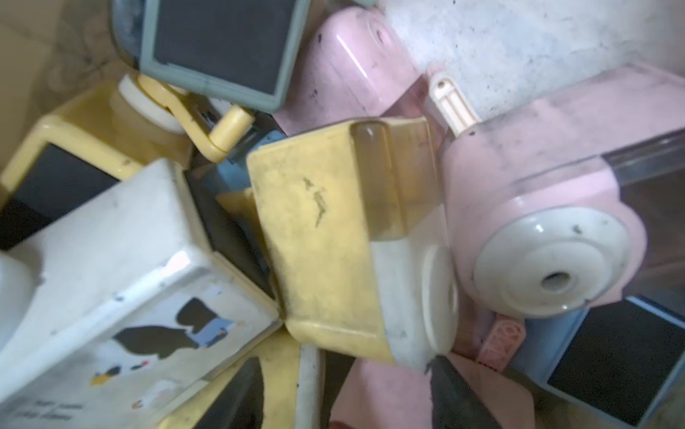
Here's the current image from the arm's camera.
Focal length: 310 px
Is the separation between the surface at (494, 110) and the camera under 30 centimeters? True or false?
True.
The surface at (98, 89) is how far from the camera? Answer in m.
0.134 meters.
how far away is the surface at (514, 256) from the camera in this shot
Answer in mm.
99 millimeters.
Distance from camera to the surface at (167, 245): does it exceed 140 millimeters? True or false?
False.
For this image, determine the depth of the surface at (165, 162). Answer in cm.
10.5 centimeters.
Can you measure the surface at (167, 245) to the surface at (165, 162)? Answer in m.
0.035 meters.
